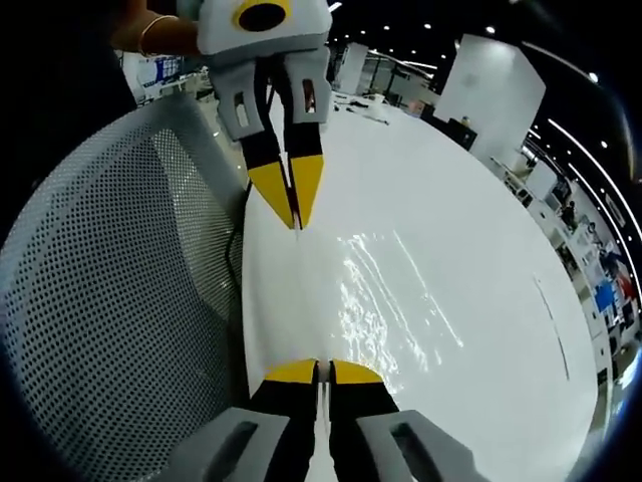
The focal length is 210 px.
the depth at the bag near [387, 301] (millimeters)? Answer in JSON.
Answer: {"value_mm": 200}
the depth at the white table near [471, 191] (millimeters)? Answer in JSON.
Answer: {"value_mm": 486}
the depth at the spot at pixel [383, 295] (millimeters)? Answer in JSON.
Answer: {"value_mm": 204}
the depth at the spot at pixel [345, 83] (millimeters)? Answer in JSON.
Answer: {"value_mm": 4061}
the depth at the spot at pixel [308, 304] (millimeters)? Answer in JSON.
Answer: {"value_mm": 182}
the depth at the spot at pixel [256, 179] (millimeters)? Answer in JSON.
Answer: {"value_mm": 124}
